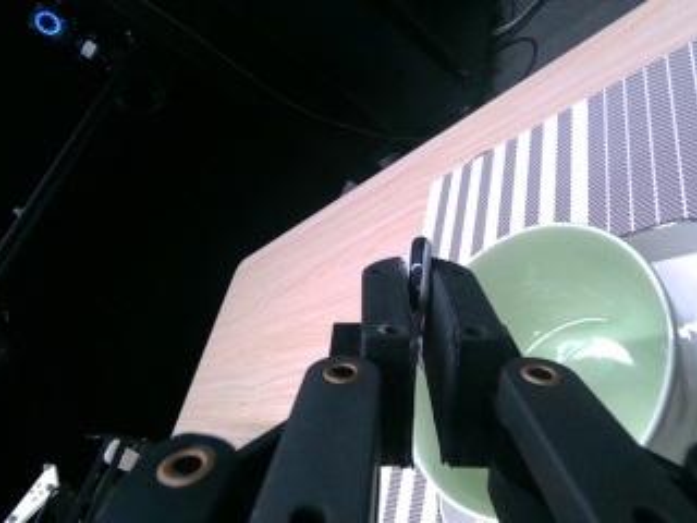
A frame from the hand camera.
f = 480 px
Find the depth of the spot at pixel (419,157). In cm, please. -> 48.0
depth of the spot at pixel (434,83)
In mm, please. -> 1604
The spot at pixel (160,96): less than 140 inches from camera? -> Yes
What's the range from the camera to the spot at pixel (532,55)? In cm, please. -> 162.4
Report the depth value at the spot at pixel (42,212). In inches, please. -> 45.7
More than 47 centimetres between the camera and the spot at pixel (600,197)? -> No
